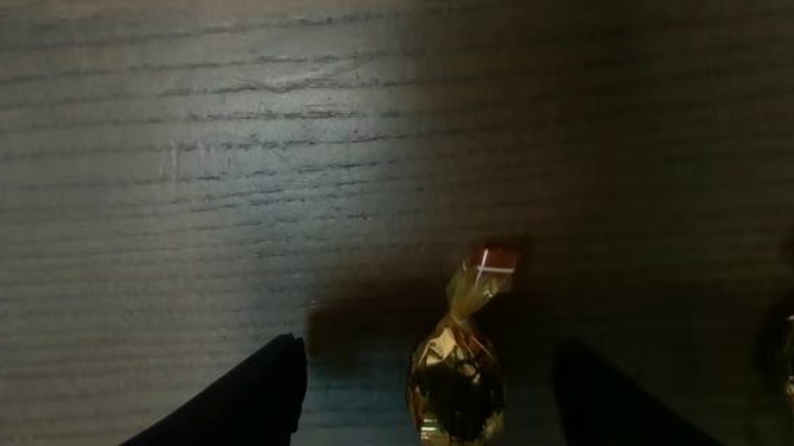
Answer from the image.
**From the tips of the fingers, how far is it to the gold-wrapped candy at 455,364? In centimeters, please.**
around 1.0cm

